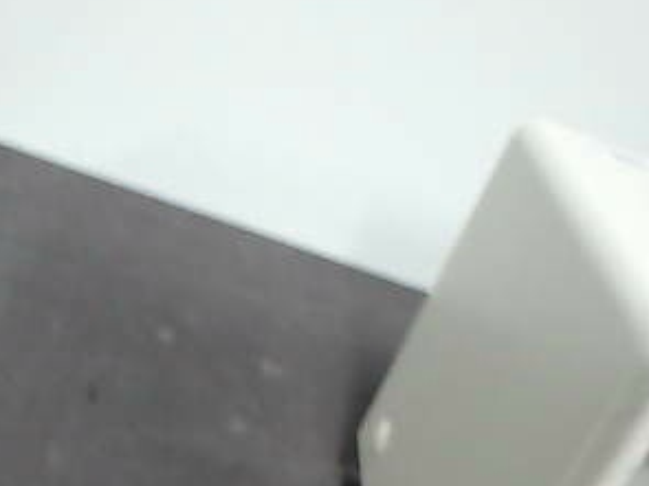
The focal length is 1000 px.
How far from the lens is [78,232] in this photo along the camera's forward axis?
0.625 metres

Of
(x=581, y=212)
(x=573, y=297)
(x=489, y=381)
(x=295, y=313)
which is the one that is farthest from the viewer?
(x=295, y=313)

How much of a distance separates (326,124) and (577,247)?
38.6cm

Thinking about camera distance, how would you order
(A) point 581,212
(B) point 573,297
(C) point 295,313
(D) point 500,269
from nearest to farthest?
(B) point 573,297, (A) point 581,212, (D) point 500,269, (C) point 295,313

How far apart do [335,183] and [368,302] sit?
0.286ft

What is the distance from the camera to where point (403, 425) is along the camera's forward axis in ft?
1.403

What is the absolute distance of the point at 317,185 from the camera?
0.710 m

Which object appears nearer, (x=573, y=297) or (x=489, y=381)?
(x=573, y=297)

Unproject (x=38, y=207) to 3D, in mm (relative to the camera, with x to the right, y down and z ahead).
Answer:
(-183, -23, 636)

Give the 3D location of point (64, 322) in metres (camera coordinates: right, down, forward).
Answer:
(-0.139, 0.042, 0.527)

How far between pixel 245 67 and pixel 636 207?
1.244ft

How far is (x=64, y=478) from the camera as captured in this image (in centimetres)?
41.8

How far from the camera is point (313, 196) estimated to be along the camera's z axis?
713 millimetres

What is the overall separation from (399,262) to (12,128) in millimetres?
290

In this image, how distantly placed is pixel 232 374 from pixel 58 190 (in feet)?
0.693

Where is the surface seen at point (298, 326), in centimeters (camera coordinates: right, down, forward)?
(-1.7, 5.3, 62.8)

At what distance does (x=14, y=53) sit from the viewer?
2.189 ft

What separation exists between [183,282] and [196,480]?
19.1 centimetres

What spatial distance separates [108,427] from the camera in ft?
1.513

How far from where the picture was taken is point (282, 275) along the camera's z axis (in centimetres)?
68.8

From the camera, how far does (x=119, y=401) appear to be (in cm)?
48.3

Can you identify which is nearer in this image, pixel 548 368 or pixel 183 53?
pixel 548 368

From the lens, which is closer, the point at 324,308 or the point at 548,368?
the point at 548,368
